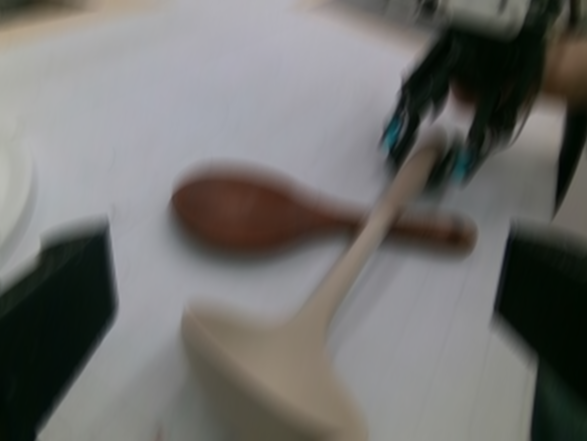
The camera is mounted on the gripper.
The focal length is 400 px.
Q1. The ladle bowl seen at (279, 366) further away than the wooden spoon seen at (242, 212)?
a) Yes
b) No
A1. b)

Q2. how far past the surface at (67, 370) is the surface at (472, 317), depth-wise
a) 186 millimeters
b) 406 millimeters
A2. a)

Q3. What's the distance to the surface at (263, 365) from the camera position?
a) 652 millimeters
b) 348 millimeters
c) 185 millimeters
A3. c)

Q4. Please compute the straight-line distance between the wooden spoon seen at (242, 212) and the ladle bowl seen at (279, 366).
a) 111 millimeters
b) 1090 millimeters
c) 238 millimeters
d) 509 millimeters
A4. a)

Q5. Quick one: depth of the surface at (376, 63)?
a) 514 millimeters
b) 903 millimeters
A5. a)

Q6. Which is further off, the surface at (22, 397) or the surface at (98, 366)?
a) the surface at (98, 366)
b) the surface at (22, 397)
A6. a)

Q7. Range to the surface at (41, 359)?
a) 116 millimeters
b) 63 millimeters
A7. b)

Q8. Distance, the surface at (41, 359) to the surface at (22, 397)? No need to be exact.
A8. 6 millimeters

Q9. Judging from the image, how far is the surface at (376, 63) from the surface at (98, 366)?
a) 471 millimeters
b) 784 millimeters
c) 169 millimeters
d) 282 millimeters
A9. a)

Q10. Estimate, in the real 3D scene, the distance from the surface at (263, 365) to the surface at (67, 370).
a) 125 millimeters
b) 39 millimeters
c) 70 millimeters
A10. a)

